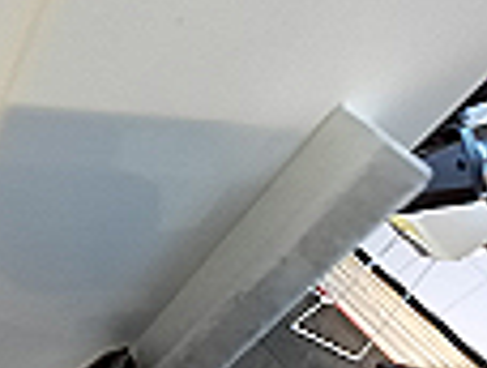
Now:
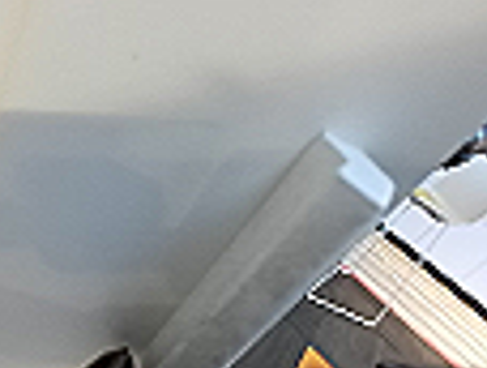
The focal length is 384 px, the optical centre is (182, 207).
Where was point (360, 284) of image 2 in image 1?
[344, 314]
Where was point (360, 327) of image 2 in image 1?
[344, 361]
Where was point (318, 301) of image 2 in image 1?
[306, 336]
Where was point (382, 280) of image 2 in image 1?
[368, 314]
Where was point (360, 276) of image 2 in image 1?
[345, 307]
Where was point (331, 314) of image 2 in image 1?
[317, 348]
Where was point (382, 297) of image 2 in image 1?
[366, 331]
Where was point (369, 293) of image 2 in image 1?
[354, 326]
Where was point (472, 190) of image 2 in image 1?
[459, 228]
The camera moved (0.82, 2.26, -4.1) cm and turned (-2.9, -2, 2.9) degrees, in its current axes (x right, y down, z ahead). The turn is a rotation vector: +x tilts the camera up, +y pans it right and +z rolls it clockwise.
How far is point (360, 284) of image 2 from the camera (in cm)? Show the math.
Same point in image 1: (344, 314)
Lens distortion: small
Corrected for the turn = (344, 314) rotated by (2.9, 2, -2.9) degrees = (363, 286)
Shift in x = 363 - 360 = 3 px, too small to triangulate
Depth ≈ 265.5 cm
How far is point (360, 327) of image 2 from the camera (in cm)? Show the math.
Same point in image 1: (344, 361)
Lens distortion: small
Corrected for the turn = (344, 361) rotated by (2.9, 2, -2.9) degrees = (364, 332)
Shift in y = 332 - 327 = 5 px, too small to triangulate
Depth ≈ 223.5 cm
